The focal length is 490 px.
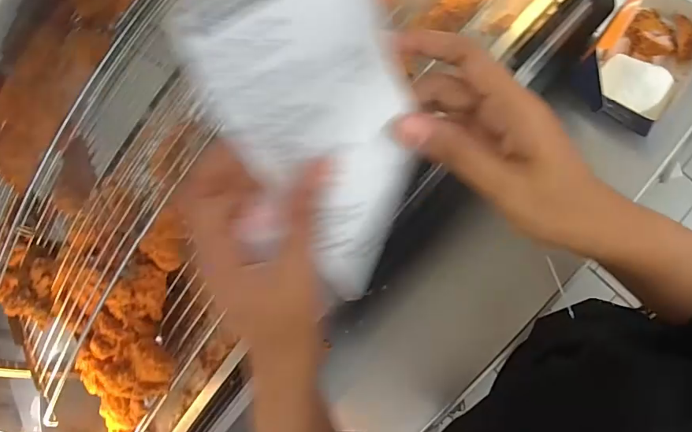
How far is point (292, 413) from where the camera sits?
27.2 cm

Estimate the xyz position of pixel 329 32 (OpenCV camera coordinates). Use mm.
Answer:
(-9, -73, 187)

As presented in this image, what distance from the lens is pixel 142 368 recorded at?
0.537 m

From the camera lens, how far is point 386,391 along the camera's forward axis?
27.17 inches

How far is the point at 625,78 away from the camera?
489 millimetres

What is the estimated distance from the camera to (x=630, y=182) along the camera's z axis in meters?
0.535

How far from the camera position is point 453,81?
0.773 ft

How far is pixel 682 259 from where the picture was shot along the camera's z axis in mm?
230

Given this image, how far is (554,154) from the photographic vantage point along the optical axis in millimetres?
217

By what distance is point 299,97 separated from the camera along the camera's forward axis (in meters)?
0.207
